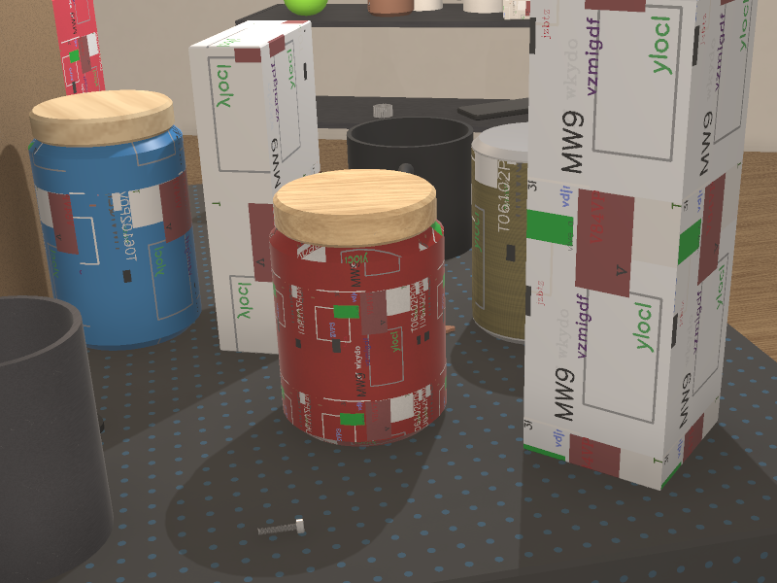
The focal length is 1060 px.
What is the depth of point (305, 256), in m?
0.457
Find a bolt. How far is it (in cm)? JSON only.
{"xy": [289, 527], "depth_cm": 42.9}
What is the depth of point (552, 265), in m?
0.442
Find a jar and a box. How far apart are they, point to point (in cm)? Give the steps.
Jar: at (117, 215), depth ≈ 56.3 cm
Box: at (251, 160), depth ≈ 54.5 cm
Gap in the image plane ≈ 7.9 cm
Depth gap = 56.3 - 54.5 = 1.8 cm
Straight-line distance = √(gap in the image plane² + depth gap²) = √(7.9² + 1.8²) = 8.1 cm
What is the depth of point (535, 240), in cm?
44.3
